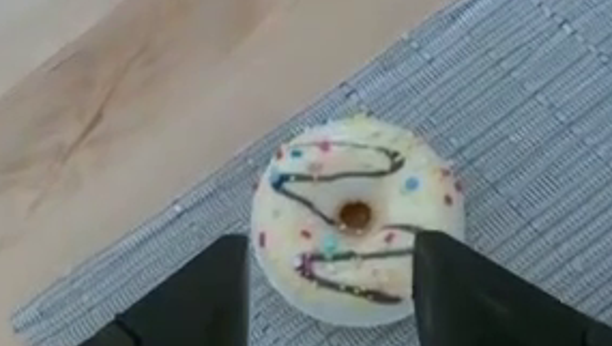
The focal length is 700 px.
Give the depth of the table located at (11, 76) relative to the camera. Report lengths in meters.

approx. 0.21m

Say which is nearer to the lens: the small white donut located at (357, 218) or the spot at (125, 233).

the small white donut located at (357, 218)

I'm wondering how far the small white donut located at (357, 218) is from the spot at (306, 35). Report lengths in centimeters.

approx. 6cm

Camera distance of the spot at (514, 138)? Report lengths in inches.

approx. 7in

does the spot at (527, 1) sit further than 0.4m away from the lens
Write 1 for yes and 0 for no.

0

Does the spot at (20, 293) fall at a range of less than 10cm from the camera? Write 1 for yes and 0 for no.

0

